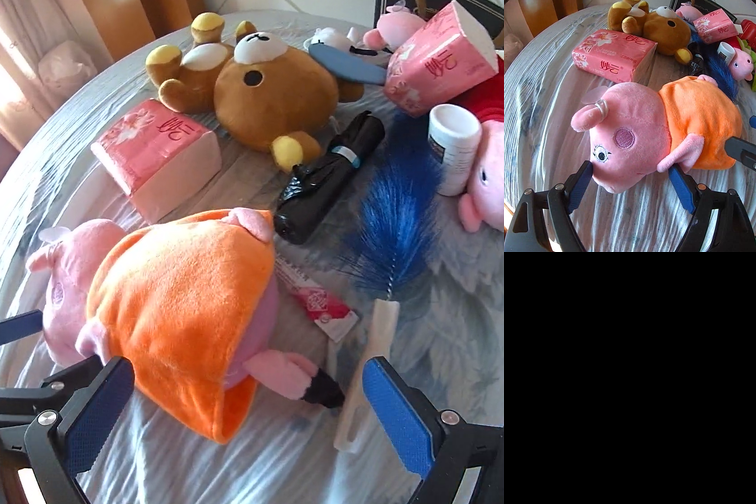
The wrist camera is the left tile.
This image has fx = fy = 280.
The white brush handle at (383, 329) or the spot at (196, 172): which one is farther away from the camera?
the spot at (196, 172)
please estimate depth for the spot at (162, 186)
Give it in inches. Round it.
8 in
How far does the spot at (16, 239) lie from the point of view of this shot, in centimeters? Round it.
24 cm
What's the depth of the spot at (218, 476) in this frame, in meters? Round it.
0.13 m
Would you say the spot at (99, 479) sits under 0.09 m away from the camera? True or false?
false
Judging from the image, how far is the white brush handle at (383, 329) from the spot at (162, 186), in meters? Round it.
0.18 m
